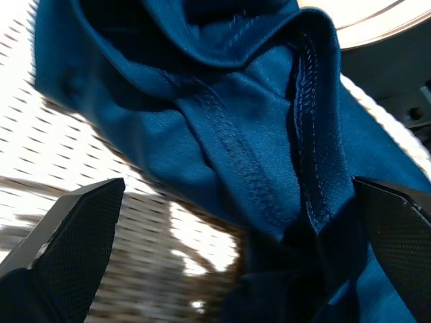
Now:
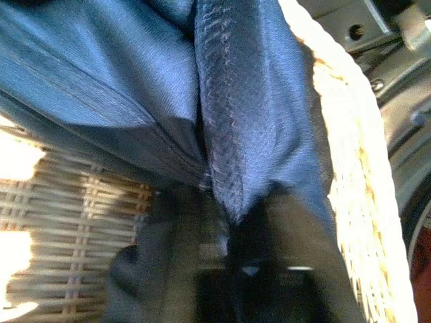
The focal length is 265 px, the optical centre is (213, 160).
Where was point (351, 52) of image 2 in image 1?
[411, 128]
